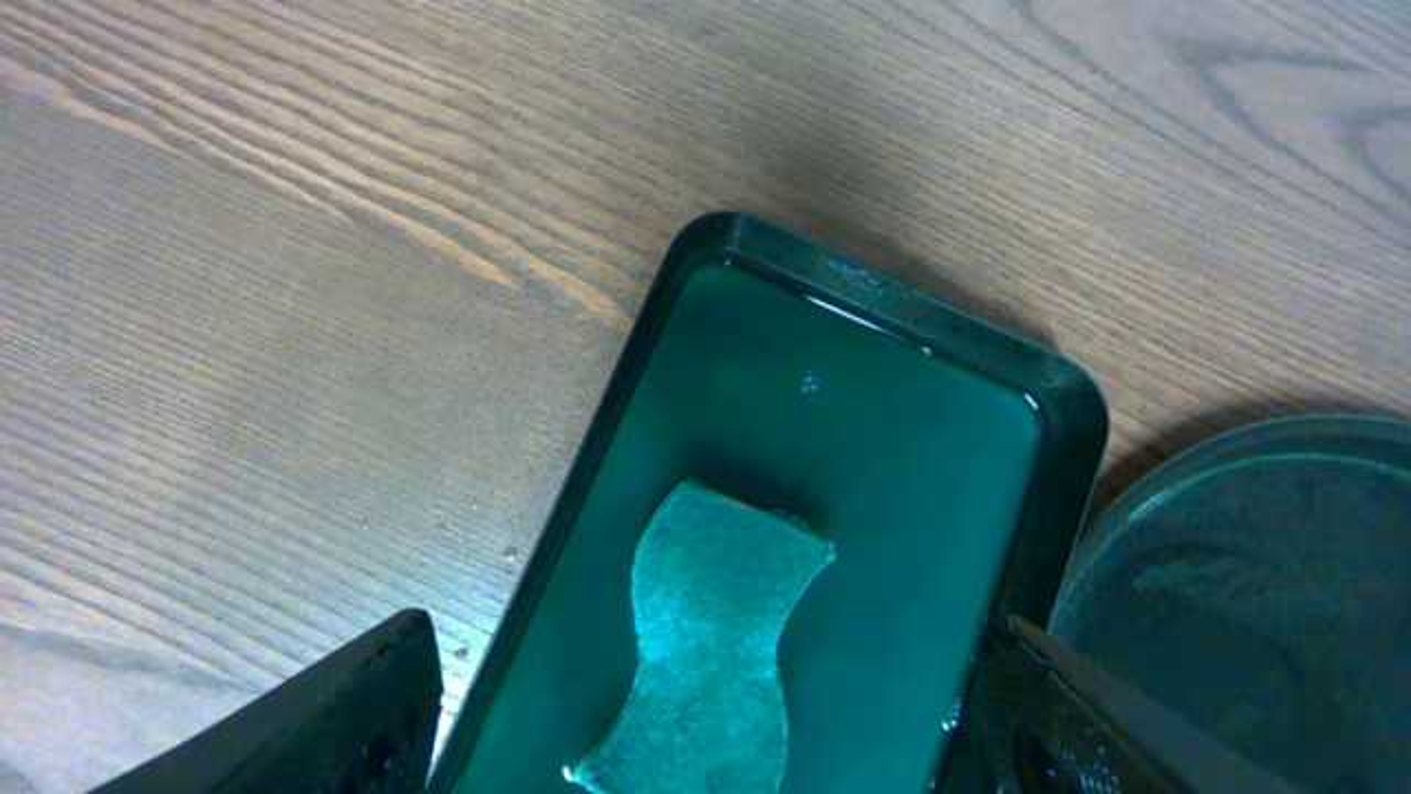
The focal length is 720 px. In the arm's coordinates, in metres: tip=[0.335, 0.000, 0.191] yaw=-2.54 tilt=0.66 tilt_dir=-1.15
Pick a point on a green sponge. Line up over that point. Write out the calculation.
Green sponge: pixel (728, 563)
Going straight down, the gripper lands at: (641, 576)
Offset right in the picture ≈ 0.033 m
Offset up in the picture ≈ 0.005 m
Picture right, in the arm's axes = (cos(yaw), sin(yaw)) = (cos(-2.54), sin(-2.54)) = (-0.824, -0.566)
Picture up, in the arm's axes = (-sin(yaw), cos(yaw)) = (0.566, -0.824)
Move = offset right × picture right + offset up × picture up = 0.033 × (-0.824, -0.566) + 0.005 × (0.566, -0.824) = (-0.024, -0.023) m
Target = tip + move = (0.335, 0.000) + (-0.024, -0.023) = (0.311, -0.023) m
Length of the move = √((-0.024)² + (-0.023)²) = 0.033 m
Already lined up (within 0.02 m)? 0.033 ≥ 0.02, so no
